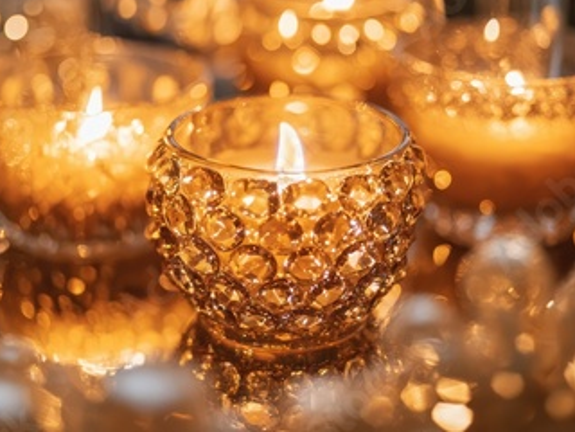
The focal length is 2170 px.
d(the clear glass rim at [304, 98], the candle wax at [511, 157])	84 mm.
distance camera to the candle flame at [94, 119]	743 mm.
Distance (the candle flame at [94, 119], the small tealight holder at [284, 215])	115 mm.
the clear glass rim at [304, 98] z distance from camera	732 mm.
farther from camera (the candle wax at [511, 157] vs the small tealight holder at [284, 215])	The candle wax.
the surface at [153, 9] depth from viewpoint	934 mm.
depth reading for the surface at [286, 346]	677 mm.
